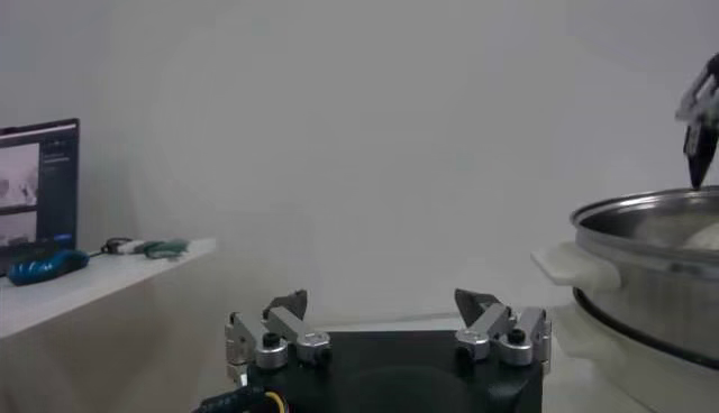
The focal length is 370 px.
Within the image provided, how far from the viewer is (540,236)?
65.3 centimetres

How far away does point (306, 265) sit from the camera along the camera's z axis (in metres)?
0.73

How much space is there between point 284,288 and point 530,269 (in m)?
0.47

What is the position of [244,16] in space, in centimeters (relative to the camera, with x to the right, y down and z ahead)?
(-21.7, -36.9, 69.3)

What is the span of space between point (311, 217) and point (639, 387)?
0.55 m

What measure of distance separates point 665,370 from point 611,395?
7.4 centimetres

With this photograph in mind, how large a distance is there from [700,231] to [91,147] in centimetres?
100.3

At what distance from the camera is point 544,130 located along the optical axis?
0.63m

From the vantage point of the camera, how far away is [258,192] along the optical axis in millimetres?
726

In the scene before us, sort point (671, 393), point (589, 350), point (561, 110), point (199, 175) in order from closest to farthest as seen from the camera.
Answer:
point (671, 393)
point (589, 350)
point (561, 110)
point (199, 175)

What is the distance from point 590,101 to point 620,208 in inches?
11.24

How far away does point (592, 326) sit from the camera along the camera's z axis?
304 millimetres

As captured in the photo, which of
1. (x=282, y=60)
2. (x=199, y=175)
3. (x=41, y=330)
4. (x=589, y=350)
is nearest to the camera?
(x=589, y=350)

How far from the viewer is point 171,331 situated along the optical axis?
79.4 centimetres

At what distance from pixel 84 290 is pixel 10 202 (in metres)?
0.47

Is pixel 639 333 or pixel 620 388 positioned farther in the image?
pixel 620 388

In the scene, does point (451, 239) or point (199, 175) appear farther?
point (199, 175)

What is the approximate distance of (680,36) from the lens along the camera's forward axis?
0.58 metres

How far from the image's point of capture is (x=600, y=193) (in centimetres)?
62.8

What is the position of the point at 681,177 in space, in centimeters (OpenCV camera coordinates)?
(53.0, -5.7, 60.5)

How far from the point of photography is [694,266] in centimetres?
22.3

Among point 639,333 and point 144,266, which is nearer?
point 639,333

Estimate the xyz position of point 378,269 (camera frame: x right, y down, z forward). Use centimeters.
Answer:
(3.5, 10.9, 70.8)
